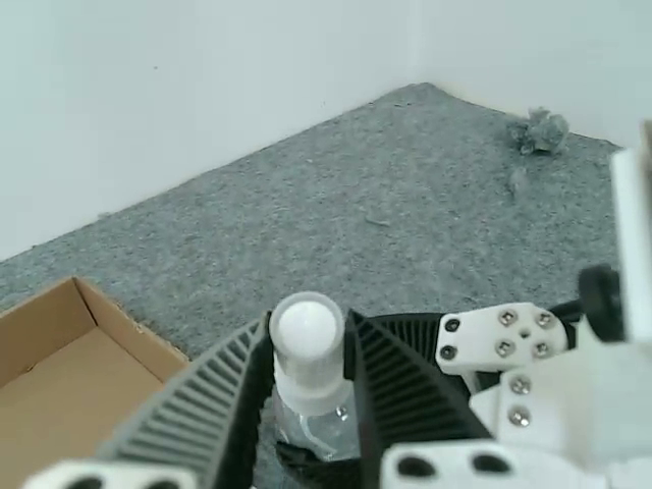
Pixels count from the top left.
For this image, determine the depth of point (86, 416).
31.2 cm
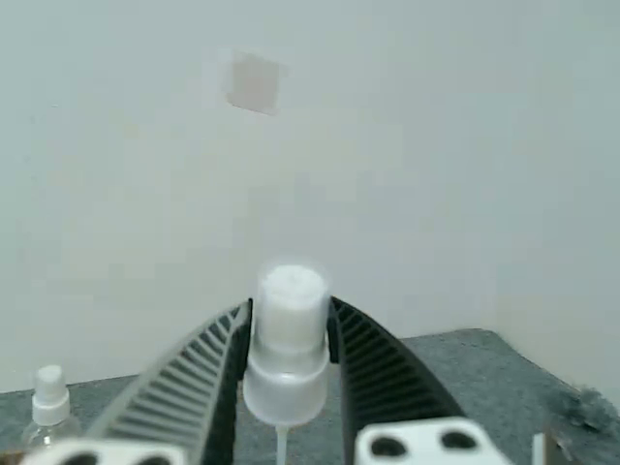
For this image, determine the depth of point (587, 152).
70.2 cm
